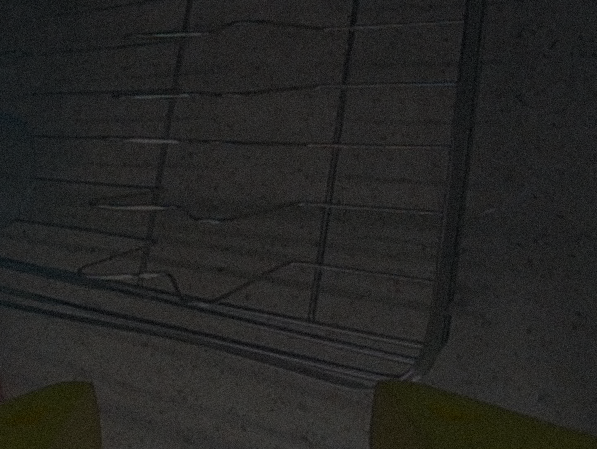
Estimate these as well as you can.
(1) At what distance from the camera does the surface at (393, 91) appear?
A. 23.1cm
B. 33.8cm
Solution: B.
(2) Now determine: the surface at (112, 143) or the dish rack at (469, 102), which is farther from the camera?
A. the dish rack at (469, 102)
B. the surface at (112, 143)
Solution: B.
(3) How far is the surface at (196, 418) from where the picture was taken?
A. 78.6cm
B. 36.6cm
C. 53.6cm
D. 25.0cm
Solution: B.
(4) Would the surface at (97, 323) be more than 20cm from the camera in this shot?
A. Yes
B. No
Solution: A.
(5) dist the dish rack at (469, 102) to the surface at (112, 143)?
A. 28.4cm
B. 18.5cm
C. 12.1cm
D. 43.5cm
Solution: A.
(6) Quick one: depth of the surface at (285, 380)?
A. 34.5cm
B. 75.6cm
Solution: A.
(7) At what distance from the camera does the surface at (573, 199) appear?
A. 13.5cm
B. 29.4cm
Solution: B.
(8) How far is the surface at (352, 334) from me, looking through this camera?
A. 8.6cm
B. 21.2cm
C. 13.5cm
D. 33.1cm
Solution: D.
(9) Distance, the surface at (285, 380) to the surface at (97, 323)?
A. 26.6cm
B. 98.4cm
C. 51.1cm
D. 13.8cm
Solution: D.
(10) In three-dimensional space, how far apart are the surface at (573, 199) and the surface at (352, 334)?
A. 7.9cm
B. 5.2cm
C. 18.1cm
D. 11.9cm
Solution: D.
